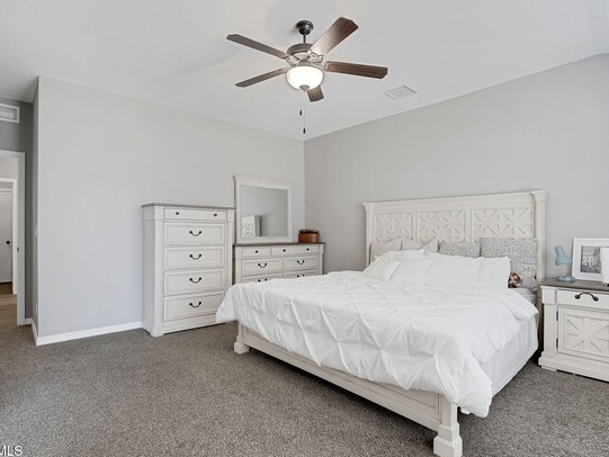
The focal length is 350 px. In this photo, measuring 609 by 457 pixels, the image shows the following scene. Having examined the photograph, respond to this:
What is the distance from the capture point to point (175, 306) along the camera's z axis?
3.97 metres

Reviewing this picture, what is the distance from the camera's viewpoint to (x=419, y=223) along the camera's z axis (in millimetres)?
4284

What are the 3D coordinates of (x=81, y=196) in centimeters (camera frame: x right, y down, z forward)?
(-241, -35, 378)

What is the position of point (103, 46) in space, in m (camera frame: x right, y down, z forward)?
(-1.72, -1.55, 2.99)

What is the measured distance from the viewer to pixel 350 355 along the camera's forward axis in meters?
2.17

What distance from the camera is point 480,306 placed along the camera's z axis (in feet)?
7.52

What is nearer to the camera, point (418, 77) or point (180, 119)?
point (418, 77)

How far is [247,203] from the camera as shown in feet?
17.0

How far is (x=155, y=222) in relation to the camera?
3.83m

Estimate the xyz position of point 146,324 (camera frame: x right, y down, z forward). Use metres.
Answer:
(-1.83, 1.12, 4.03)

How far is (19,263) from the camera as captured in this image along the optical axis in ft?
13.8

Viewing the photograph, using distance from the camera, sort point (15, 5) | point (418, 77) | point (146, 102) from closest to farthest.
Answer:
point (15, 5), point (418, 77), point (146, 102)

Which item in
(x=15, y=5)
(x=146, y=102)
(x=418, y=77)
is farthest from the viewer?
(x=146, y=102)

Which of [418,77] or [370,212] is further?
[370,212]

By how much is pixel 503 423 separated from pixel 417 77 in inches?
121

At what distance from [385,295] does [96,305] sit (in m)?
3.18

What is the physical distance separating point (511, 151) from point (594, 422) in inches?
98.2

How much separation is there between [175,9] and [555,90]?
3.39 metres

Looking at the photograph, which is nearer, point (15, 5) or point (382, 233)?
point (15, 5)

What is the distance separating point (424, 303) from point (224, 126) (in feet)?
12.3

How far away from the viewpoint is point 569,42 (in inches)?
113

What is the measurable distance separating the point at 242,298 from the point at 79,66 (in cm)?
271

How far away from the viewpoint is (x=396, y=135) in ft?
15.2
